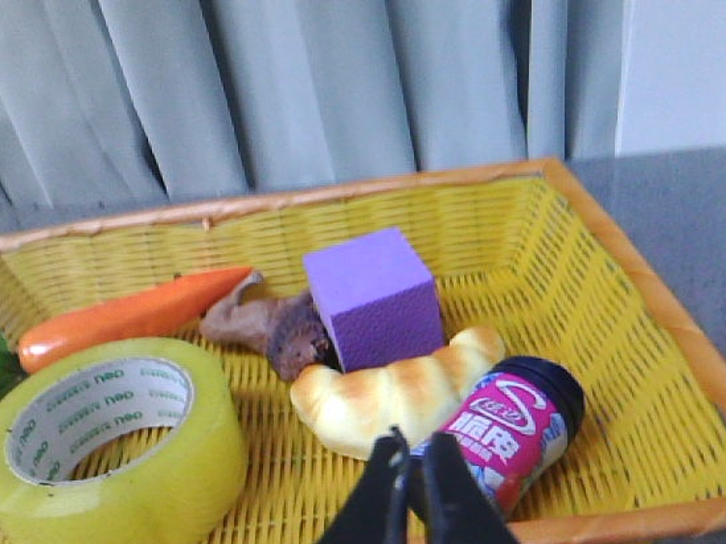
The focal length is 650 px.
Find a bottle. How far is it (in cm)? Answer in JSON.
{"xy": [519, 420], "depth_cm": 26.8}
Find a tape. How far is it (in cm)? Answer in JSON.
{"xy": [119, 523], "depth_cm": 25.8}
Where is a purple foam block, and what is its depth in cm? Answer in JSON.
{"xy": [372, 287], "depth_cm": 34.1}
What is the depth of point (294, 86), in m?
0.57
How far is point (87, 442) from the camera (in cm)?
34.0
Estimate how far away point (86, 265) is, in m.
0.43
